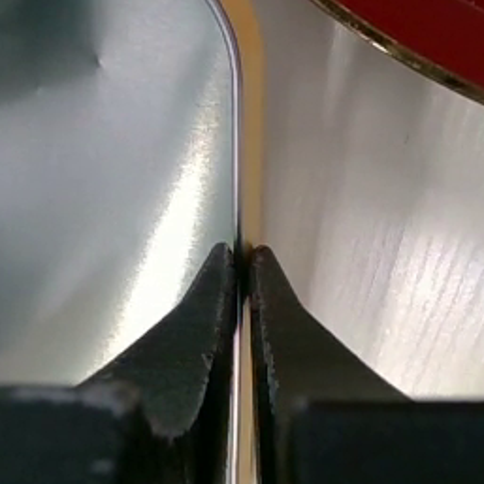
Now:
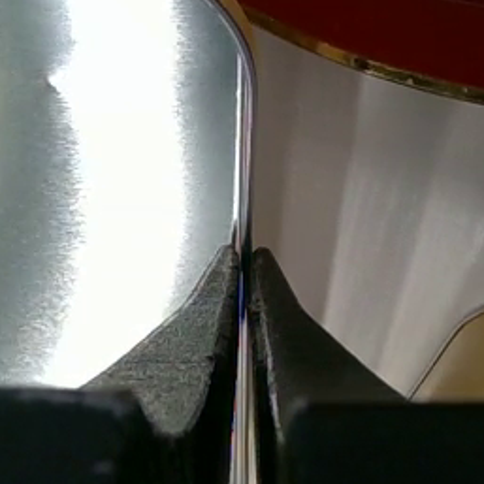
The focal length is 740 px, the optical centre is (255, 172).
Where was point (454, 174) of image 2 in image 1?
out of view
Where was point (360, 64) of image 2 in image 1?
out of view
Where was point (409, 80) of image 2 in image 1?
out of view
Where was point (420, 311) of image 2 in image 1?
out of view
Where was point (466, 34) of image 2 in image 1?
out of view
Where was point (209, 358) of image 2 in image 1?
on the gripper
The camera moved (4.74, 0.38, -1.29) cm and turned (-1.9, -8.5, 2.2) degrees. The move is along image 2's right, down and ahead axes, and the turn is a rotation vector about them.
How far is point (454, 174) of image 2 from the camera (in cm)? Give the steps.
In image 1: out of view, so can't triangulate
Depth ≈ 15.9 cm
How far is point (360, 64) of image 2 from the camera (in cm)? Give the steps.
In image 1: out of view, so can't triangulate
Depth ≈ 13.1 cm
